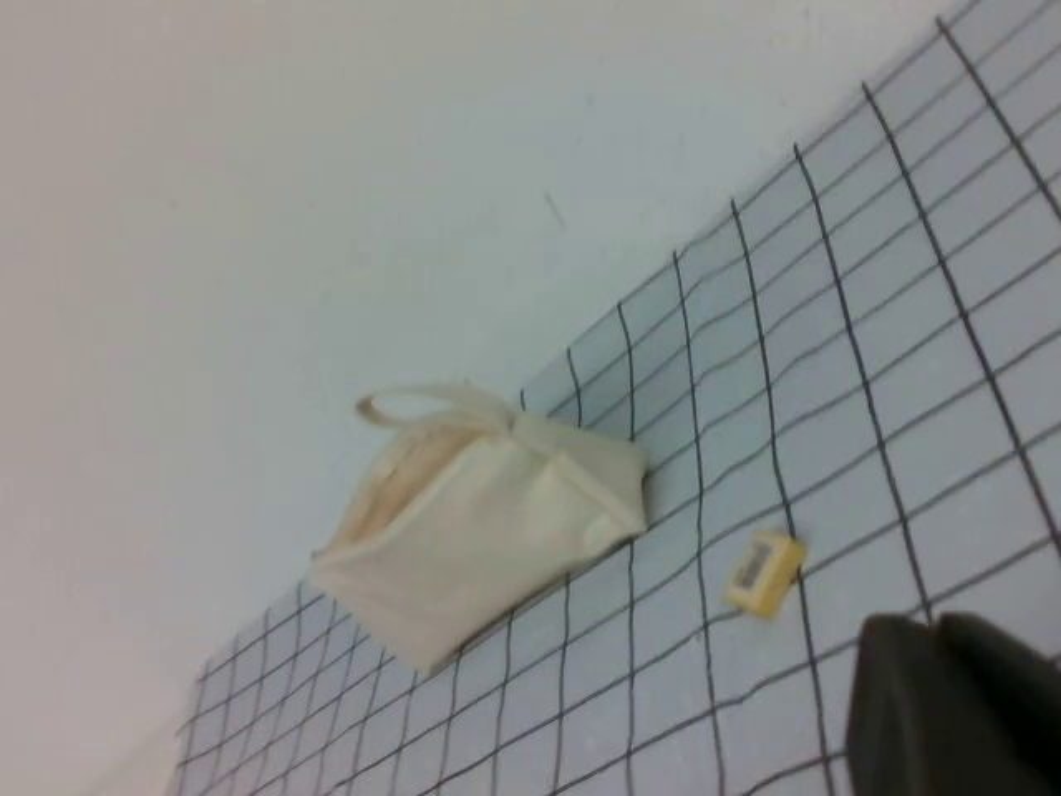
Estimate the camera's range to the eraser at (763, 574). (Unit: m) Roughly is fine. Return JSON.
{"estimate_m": 0.42}
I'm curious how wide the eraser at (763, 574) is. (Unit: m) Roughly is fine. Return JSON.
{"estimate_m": 0.02}
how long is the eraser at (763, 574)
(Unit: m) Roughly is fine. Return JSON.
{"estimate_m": 0.04}
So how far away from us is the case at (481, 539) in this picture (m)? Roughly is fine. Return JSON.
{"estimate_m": 0.52}
